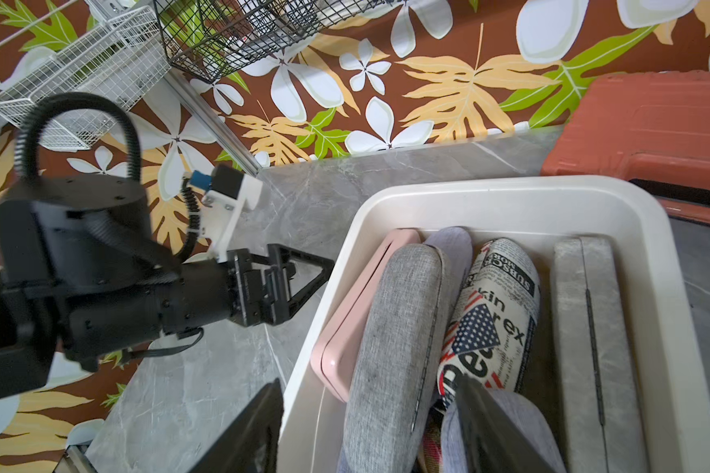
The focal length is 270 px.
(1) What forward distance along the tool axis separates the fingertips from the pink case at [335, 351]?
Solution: 8.7 cm
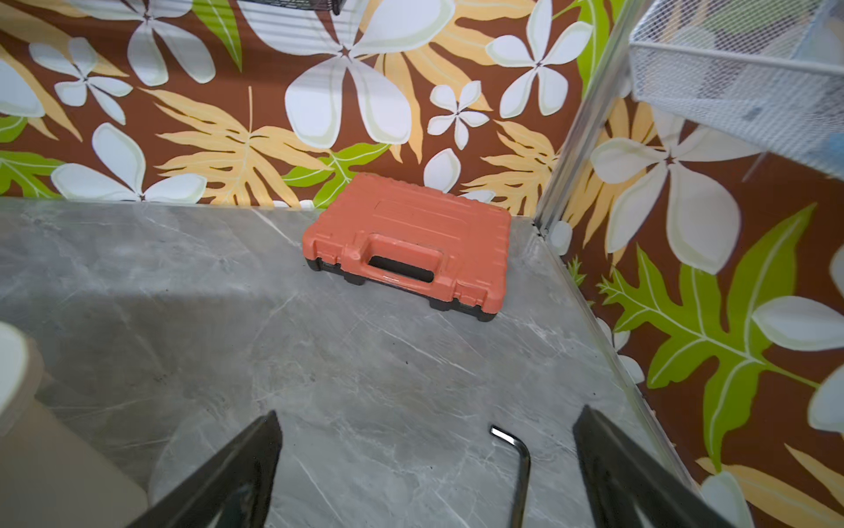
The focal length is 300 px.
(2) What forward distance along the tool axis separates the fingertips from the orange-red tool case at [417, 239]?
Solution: 30.5 cm
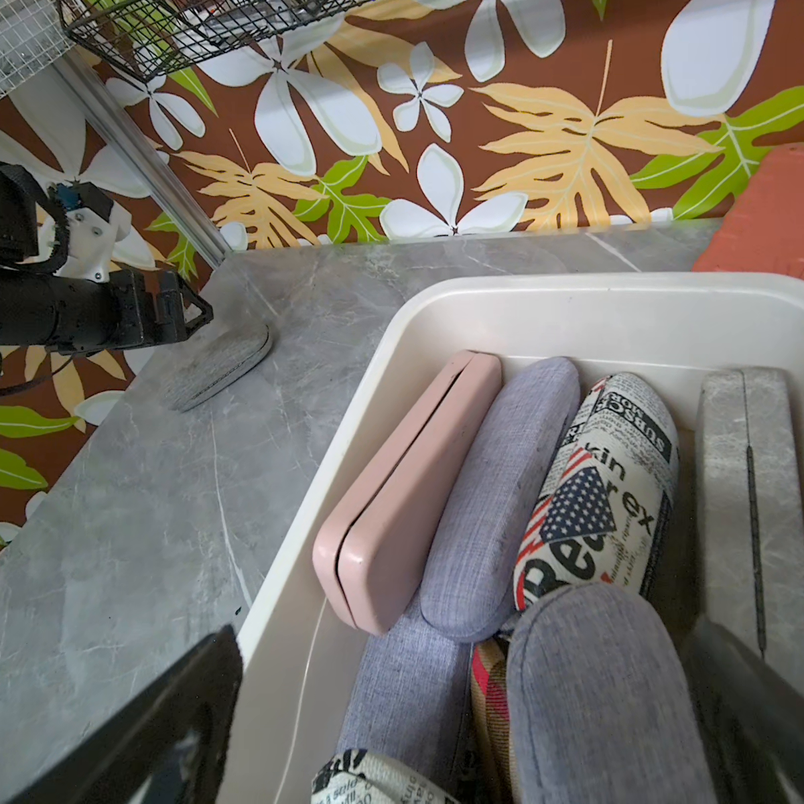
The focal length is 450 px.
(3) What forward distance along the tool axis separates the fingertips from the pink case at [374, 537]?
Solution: 8.8 cm
